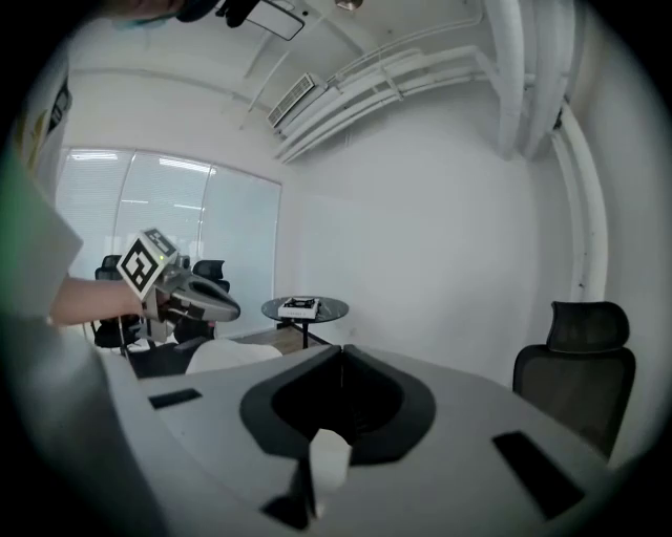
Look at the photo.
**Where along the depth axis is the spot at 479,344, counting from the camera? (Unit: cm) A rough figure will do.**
89 cm

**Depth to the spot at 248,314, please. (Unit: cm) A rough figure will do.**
214 cm

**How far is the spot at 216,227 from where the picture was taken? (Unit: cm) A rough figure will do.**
179 cm

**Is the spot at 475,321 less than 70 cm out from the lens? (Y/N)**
N

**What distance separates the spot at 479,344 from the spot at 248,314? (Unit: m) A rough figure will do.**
2.74 m

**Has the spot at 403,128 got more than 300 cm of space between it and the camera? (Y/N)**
N

